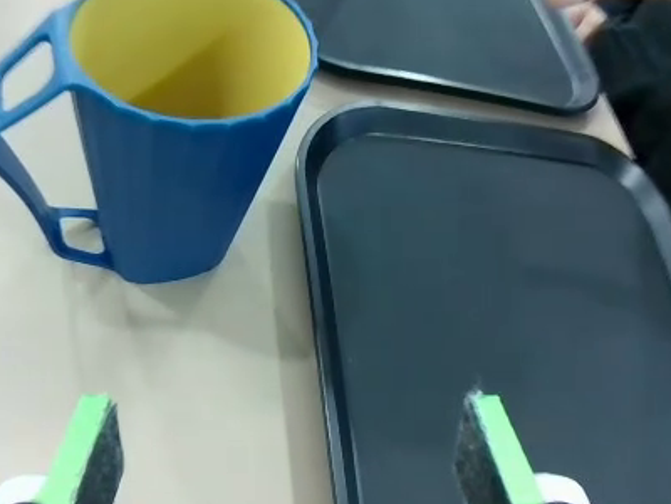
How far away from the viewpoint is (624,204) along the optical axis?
379mm

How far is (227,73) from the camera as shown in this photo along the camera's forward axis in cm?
22.4

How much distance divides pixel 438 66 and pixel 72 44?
0.885 feet

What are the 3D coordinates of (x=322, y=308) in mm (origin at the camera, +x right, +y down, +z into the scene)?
(-5, 24, 258)

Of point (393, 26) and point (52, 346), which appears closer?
point (52, 346)

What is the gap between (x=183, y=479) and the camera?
0.715ft

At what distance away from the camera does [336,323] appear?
0.268m

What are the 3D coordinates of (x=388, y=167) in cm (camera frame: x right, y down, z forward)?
(2.9, -4.6, 32.5)

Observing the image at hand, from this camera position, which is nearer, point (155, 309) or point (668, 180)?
point (155, 309)

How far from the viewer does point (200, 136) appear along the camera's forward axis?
0.157m

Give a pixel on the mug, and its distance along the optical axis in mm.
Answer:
(170,130), 153 mm

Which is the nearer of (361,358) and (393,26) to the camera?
(361,358)

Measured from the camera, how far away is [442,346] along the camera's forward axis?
28.0 cm

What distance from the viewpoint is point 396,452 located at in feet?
0.813

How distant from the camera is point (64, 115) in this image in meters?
0.280

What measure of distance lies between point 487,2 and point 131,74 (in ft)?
1.099

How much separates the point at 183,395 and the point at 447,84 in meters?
0.245

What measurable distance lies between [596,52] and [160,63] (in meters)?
0.496
